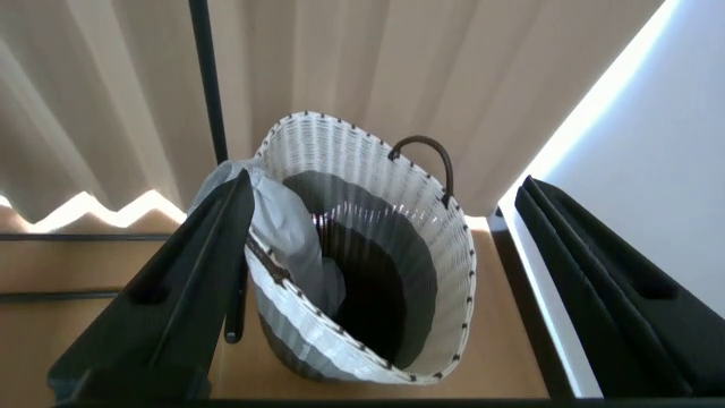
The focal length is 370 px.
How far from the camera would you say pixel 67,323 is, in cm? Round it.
~78 cm
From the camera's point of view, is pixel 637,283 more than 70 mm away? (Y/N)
Y
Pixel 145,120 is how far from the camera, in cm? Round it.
~82 cm
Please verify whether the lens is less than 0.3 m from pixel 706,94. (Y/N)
N
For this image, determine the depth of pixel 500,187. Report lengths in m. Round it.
~1.10 m
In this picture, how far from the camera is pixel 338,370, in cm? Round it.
~59 cm
